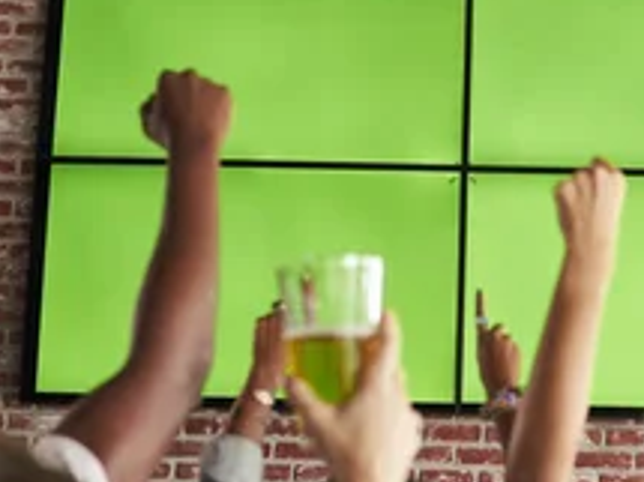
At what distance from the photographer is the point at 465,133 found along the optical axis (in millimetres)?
4912

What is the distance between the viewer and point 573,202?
1304 mm

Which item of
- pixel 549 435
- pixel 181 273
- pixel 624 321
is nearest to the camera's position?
pixel 549 435

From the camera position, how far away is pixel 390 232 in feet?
16.0

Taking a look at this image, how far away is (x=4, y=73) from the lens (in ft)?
17.0

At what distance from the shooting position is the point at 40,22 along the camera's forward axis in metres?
5.22

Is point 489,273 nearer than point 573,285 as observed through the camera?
No

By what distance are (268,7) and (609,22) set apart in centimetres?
106

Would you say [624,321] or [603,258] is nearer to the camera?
[603,258]

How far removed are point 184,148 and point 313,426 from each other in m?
0.62

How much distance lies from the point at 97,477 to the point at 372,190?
11.5 ft

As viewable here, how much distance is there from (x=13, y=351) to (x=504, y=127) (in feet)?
5.44

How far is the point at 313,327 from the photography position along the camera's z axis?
1280 millimetres

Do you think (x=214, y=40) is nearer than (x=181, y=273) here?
No

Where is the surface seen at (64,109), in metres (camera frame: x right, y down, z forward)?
(-0.79, -0.40, 5.07)

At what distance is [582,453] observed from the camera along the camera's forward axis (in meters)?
4.82

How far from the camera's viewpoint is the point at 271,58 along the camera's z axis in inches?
198

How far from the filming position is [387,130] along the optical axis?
4939 millimetres

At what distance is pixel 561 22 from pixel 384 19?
1.79 feet

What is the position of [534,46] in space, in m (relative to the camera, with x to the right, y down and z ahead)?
(0.65, -0.60, 4.95)

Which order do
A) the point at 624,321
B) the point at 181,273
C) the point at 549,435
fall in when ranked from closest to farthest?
the point at 549,435, the point at 181,273, the point at 624,321

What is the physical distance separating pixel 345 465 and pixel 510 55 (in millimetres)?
4004

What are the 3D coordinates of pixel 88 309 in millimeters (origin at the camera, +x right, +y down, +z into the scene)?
(-702, 210, 4932)
